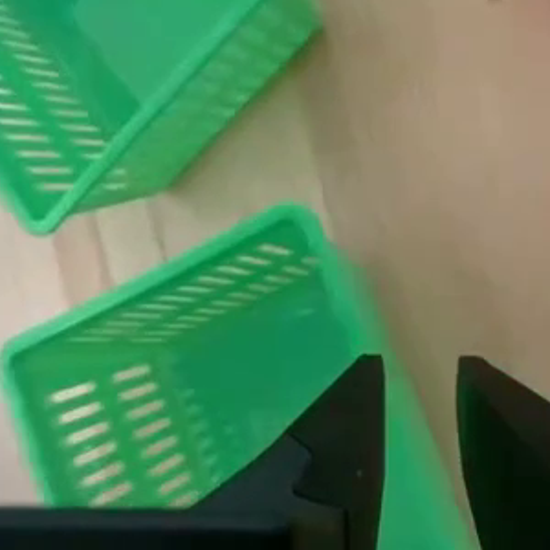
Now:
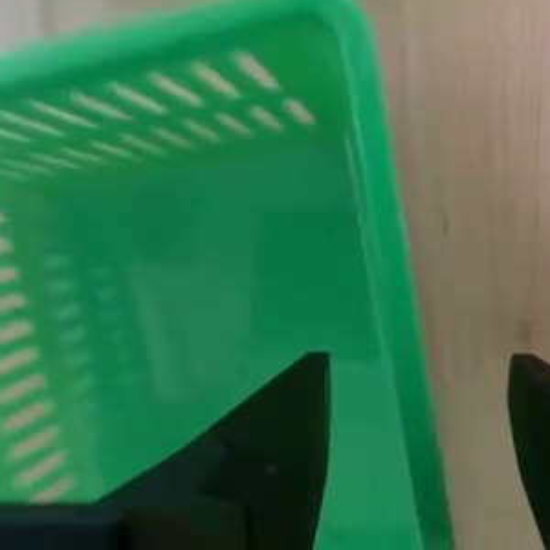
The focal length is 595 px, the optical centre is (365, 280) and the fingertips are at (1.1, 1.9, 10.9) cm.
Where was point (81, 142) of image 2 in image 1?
[189, 310]
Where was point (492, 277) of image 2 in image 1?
[471, 341]
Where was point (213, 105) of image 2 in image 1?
[258, 272]
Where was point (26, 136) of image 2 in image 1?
[156, 314]
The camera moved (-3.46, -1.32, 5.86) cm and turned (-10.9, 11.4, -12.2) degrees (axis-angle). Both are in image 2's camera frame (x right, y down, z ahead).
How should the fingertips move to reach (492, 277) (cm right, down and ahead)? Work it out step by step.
In image 1: (471, 341)
Lens distortion: small
With the camera's turn undone = (471, 341) rotated by (10.9, -11.4, 12.2) degrees = (349, 236)
Disparity in x = 349 - 492 = -143 px
Pixels from centre = 349 - 365 = -16 px
Depth = (focal length * move right - pixels from centre * move ahead) / disparity = (595 * (-3.46) - (-16) * 5.86) / (-143) = (-2058.7 - (-93.76)) / (-143) = -1964.94 / (-143) = 13.7 cm
Right of the camera = (x - centre x) * depth / focal length = (492 - 365) * 13.7 / 595 = 2.9 cm
Down from the camera = (y - centre y) * depth / focal length = (277 - 280) * 13.7 / 595 = -0.1 cm
Offset = (right, down, depth) - fingertips = (2.9, -0.1, 13.7) - (1.1, 1.9, 10.9) = (1.8, -2.0, 2.8) cm
Would closing now pinch that exact spot? no
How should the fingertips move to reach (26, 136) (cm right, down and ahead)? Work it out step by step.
In image 1: (156, 314)
Lens distortion: small
With the camera's turn undone = (156, 314) rotated by (10.9, -11.4, 12.2) degrees = (17, 134)
Disparity in x = 17 - 26 = -9 px, too small to triangulate
Depth by eye ≈ 12.6 cm
Right of the camera = (x - centre x) * depth / focal length = (26 - 365) * 12.6 / 595 = -7.2 cm
Down from the camera = (y - centre y) * depth / focal length = (136 - 280) * 12.6 / 595 = -3.0 cm
Offset = (right, down, depth) - fingertips = (-7.2, -3.0, 12.6) - (1.1, 1.9, 10.9) = (-8.3, -4.9, 1.7) cm
Would closing now pinch that exact spot? no
